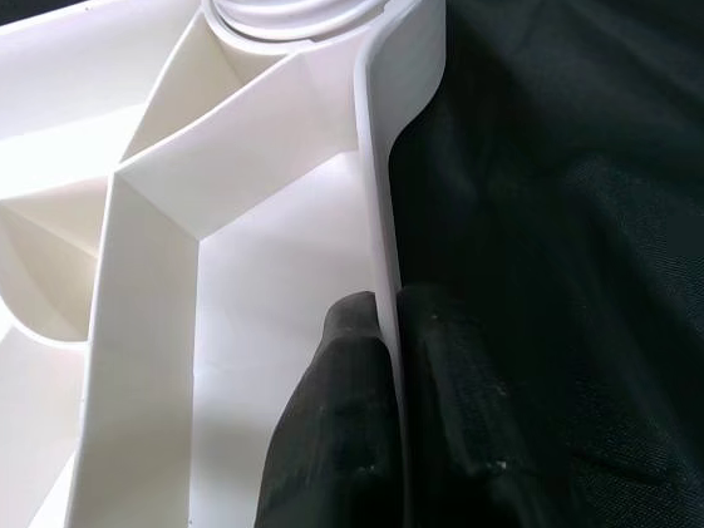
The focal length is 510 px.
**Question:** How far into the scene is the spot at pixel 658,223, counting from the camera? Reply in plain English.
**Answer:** The camera is 97 millimetres from the spot at pixel 658,223.

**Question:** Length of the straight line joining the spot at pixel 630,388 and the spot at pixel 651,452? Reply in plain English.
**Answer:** About 11 millimetres.

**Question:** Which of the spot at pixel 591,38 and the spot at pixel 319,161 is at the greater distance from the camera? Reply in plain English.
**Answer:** The spot at pixel 319,161 is farther.

